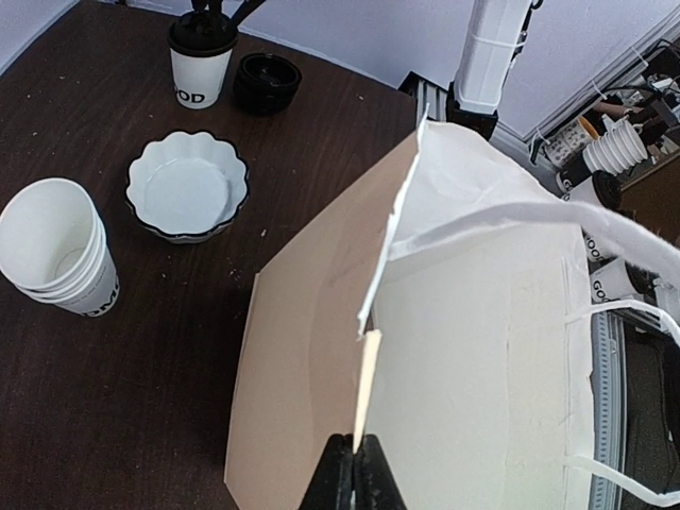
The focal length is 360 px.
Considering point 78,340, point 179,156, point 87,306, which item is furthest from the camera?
point 179,156

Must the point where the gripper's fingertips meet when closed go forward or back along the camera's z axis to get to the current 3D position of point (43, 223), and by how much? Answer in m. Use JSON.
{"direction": "forward", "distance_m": 0.126}

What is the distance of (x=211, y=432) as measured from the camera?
0.311m

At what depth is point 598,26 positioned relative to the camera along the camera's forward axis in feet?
1.417

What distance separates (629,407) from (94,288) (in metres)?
0.920

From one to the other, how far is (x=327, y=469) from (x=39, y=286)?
9.12 inches

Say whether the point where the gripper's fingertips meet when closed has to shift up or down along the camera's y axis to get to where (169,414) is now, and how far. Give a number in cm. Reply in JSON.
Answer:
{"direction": "down", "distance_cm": 9.3}

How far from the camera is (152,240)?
1.161 ft

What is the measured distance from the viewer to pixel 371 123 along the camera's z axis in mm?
538

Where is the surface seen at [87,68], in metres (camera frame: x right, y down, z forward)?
(-0.399, -0.301, 0.386)

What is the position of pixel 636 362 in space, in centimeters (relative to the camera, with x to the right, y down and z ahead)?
(66.6, 22.4, 62.6)

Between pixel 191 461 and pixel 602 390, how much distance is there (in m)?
0.687

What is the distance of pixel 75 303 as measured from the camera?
0.233 m

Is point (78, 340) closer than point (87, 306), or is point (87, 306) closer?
point (87, 306)

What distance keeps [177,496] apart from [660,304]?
1.099 metres

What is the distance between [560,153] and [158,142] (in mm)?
782

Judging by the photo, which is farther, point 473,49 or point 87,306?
point 473,49

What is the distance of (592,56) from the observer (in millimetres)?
491

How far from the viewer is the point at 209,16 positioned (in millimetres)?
309

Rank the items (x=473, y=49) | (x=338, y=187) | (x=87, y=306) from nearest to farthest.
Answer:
(x=87, y=306) → (x=473, y=49) → (x=338, y=187)

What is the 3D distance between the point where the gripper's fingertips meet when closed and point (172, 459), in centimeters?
29.4

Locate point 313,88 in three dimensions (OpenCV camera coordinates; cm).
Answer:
(-5.7, -28.4, 52.3)

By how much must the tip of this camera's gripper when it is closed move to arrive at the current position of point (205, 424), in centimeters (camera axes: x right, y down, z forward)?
(-14.4, 10.4, 21.9)

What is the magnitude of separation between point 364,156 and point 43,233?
42.0cm

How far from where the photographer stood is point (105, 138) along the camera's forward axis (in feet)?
1.204

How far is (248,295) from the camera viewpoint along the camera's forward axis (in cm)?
37.5

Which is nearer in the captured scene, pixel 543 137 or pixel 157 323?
pixel 157 323
